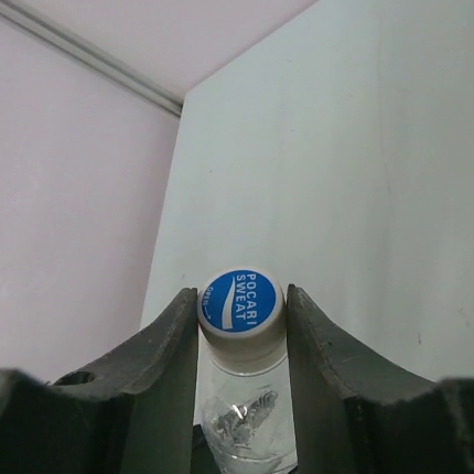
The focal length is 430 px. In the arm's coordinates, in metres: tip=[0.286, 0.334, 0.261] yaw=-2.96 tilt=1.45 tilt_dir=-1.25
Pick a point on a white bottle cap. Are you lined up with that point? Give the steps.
White bottle cap: pixel (240, 302)
Going straight down, the gripper lands at: (244, 299)
Gap right in the image: about 0.011 m
Gap up in the image: about -0.007 m
Image right, in the arm's axes = (cos(yaw), sin(yaw)) = (cos(-2.96), sin(-2.96)) = (-0.984, -0.181)
Image up, in the arm's axes = (-sin(yaw), cos(yaw)) = (0.181, -0.984)
Move = gap right * image right + gap up * image up = 0.011 * (-0.984, -0.181) + (-0.007) * (0.181, -0.984) = (-0.012, 0.005) m
New position = tip + move = (0.286, 0.334) + (-0.012, 0.005) = (0.274, 0.339) m
Distance to move = sqrt((-0.012)^2 + 0.005^2) = 0.013 m
Lined up (within 0.02 m)? 0.013 < 0.02, so yes
